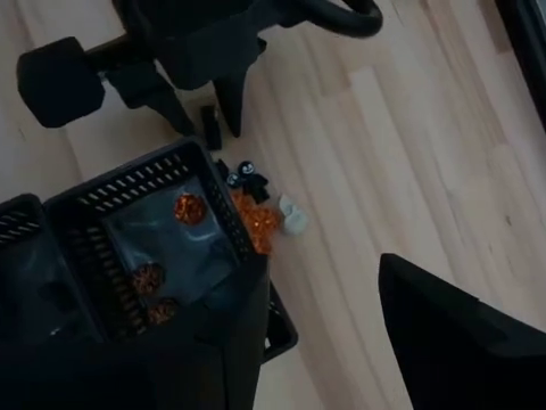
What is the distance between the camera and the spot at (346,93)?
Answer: It's roughly 0.314 m from the lens.
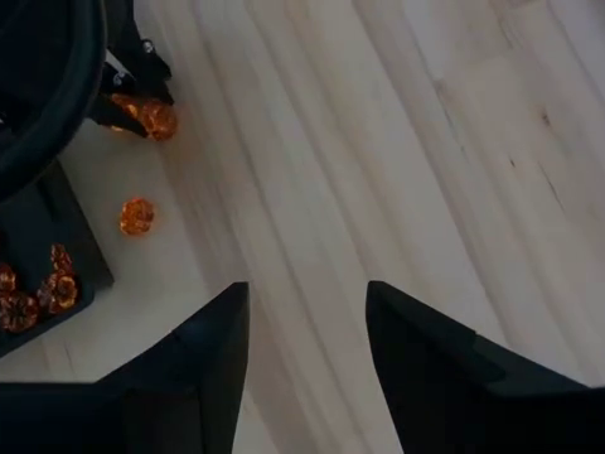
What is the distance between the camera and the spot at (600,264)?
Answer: It's roughly 0.228 m from the lens.
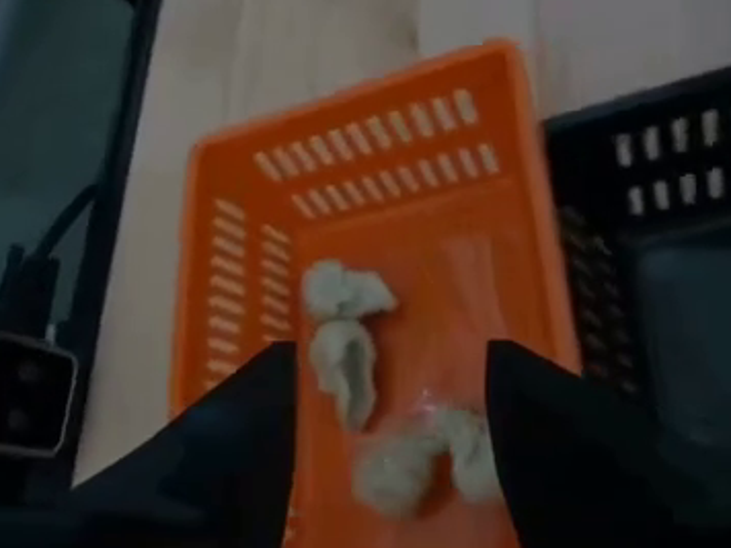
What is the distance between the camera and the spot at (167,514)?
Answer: It's roughly 0.054 m from the lens.
